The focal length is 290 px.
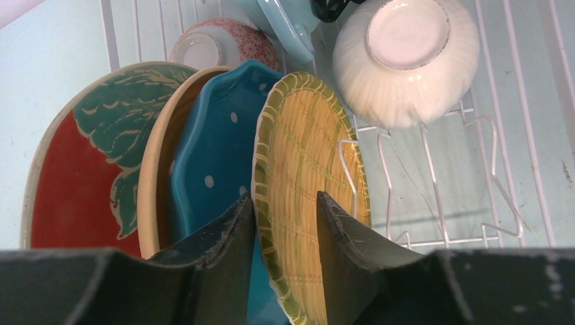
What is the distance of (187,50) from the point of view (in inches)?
10.11

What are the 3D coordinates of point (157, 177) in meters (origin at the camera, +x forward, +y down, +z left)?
(0.122, 0.006, 0.055)

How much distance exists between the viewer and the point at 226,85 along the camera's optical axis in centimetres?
16.1

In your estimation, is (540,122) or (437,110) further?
(540,122)

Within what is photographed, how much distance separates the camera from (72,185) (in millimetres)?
136

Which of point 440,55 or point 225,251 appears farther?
point 440,55

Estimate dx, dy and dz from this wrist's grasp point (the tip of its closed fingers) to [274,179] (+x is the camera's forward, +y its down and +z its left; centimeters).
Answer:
(0.5, -0.9, 0.6)

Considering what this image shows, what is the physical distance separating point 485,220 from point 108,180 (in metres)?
0.300

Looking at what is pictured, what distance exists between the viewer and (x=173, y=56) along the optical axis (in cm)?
25.9

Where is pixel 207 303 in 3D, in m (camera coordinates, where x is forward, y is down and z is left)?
(0.062, 0.030, 0.017)

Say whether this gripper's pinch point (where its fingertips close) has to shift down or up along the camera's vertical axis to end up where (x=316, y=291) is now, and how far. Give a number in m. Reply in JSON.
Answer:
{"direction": "down", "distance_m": 0.059}

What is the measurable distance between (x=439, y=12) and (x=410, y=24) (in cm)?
1.9

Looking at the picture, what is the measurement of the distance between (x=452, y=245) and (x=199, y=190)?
0.244 metres

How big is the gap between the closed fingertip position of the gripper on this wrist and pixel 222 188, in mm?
33

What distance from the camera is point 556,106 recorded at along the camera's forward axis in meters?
0.251

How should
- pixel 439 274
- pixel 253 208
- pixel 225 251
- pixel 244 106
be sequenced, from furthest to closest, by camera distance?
pixel 244 106, pixel 253 208, pixel 225 251, pixel 439 274

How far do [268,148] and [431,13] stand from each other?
0.148 meters

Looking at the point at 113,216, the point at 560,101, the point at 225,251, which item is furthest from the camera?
the point at 560,101

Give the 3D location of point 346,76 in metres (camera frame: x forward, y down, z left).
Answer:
(0.232, -0.070, -0.046)

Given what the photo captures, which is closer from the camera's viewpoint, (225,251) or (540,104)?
(225,251)

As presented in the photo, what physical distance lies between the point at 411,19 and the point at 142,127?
0.192m

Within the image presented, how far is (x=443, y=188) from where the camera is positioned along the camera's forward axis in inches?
10.73

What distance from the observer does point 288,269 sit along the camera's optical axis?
150 millimetres

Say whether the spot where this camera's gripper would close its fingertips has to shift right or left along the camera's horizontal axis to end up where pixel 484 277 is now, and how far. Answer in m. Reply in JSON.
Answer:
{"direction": "right", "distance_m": 0.023}

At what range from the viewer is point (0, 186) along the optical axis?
427 mm

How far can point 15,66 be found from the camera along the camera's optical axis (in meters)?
0.424

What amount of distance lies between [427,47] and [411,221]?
0.525 feet
